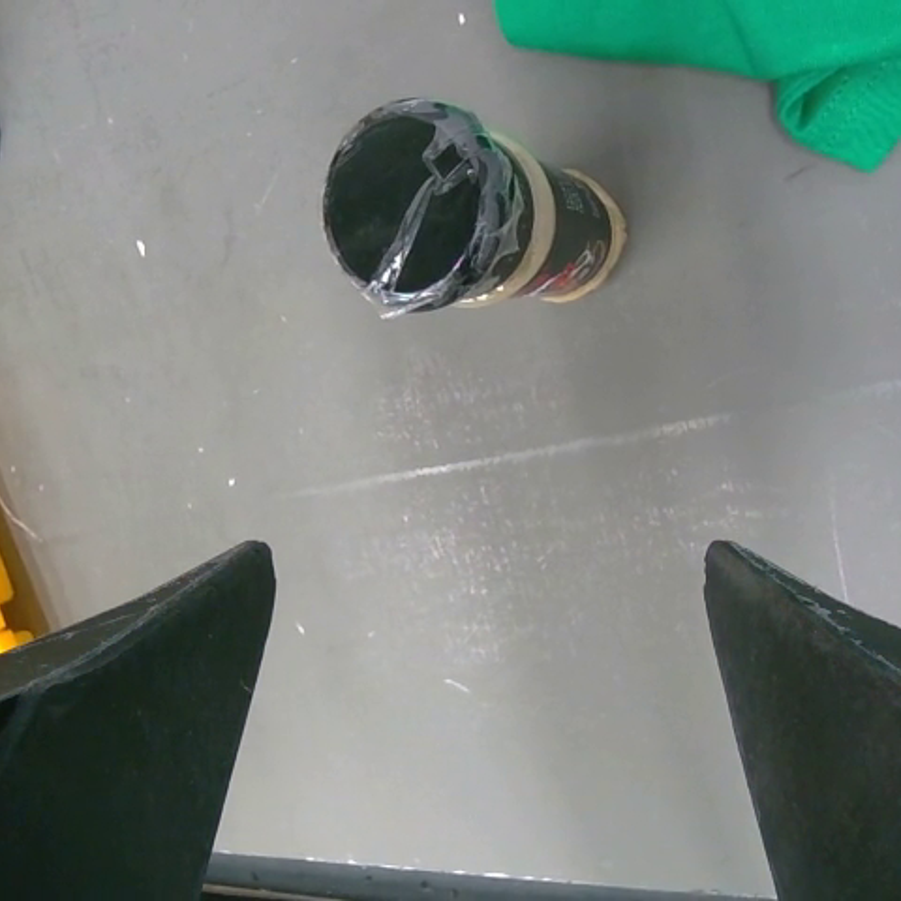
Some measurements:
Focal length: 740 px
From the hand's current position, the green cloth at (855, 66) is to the right.
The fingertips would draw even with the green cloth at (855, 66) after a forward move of 11.9 cm.
